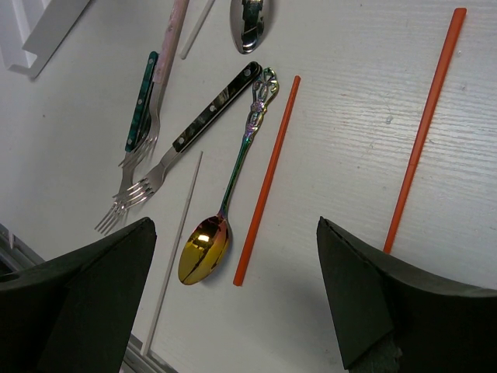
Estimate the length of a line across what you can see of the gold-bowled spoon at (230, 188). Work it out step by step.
True size: about 19.3 cm
Edge pixels: (191, 284), (276, 81)
Size in the image = sqrt((276 - 191)^2 + (284 - 81)^2) = 220 px
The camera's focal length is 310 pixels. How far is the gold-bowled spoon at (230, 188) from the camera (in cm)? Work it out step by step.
Depth = focal length * true size / size in the image = 310 * 19.3 / 220 = 27.2 cm
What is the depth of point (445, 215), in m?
0.20
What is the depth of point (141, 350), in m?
0.33
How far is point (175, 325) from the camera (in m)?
0.32
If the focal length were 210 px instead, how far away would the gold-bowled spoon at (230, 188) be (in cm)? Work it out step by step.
Depth = focal length * true size / size in the image = 210 * 19.3 / 220 = 18.4 cm
